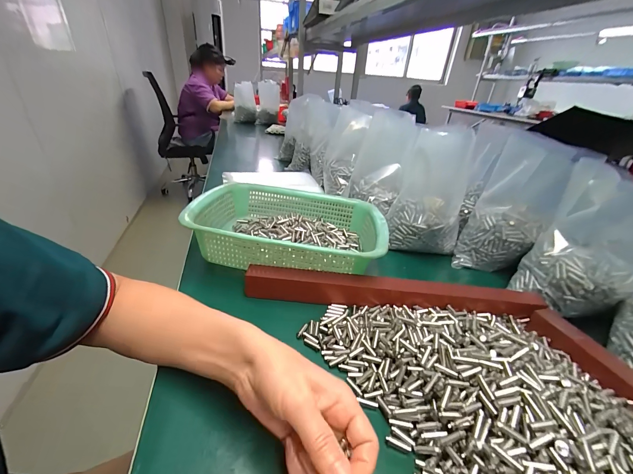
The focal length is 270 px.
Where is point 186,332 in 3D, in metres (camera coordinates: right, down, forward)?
(-0.116, 0.085, 0.244)

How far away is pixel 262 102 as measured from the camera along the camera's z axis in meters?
2.153

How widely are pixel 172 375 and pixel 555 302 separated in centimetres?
48.3

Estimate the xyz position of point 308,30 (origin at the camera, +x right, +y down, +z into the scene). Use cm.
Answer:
(-4.0, -97.3, 129.1)

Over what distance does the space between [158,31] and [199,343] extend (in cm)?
282.3

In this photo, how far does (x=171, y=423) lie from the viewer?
0.231 metres

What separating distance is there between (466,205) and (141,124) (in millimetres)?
2700

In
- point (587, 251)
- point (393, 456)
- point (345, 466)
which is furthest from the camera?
point (587, 251)

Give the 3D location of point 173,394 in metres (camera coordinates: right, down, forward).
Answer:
(-0.130, 0.143, 0.250)

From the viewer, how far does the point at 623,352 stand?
30.9 cm

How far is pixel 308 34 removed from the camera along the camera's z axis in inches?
51.16

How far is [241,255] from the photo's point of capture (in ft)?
1.260

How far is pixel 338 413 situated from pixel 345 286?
0.581 ft

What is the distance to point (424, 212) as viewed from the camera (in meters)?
0.479

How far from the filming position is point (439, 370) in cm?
26.0

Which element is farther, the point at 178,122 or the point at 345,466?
the point at 178,122

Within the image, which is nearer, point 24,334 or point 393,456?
point 24,334

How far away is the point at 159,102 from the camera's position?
7.172ft

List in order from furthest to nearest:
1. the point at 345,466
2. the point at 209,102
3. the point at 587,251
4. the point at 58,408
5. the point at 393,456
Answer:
the point at 209,102, the point at 58,408, the point at 587,251, the point at 393,456, the point at 345,466

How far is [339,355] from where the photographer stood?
29.9 cm

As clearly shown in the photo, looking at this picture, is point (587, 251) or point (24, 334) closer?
point (24, 334)

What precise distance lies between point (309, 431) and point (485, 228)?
436 mm

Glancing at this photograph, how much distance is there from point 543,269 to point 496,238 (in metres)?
0.081
